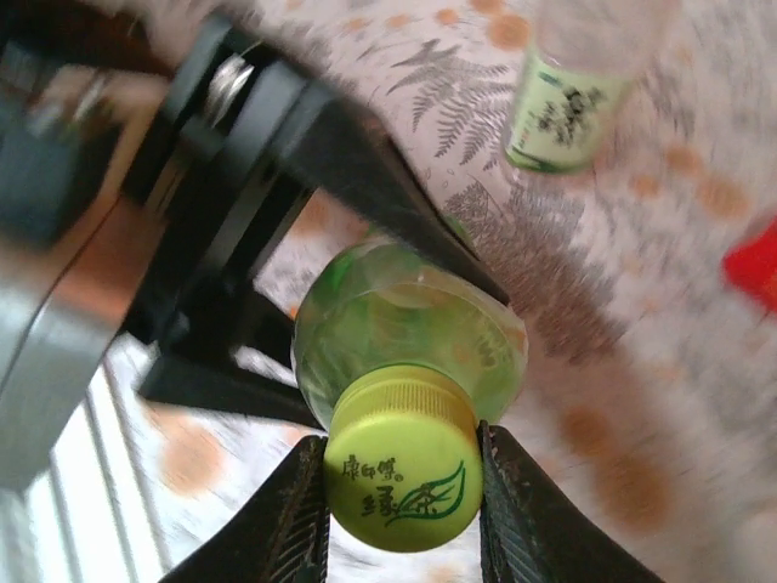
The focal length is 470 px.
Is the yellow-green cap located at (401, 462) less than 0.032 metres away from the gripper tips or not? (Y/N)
Y

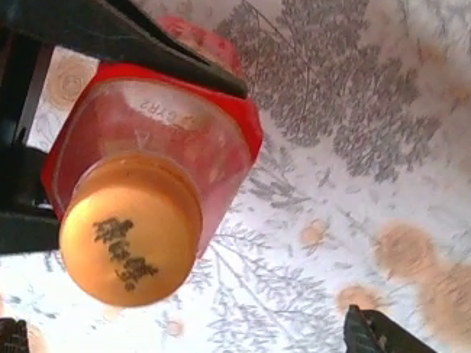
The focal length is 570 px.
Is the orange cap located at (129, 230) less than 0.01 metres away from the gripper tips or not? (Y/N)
N

